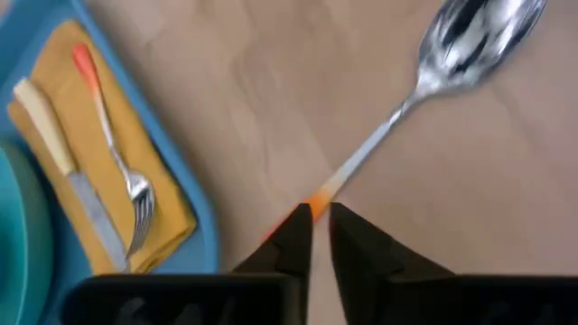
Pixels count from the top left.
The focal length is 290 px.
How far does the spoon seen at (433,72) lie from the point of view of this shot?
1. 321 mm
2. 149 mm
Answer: 2
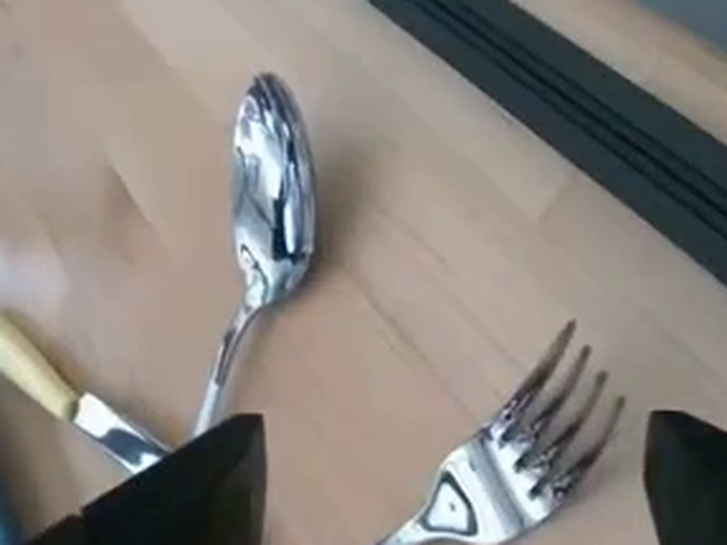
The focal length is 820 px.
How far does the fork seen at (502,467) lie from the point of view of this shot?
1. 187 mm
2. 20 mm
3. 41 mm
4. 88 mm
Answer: 1
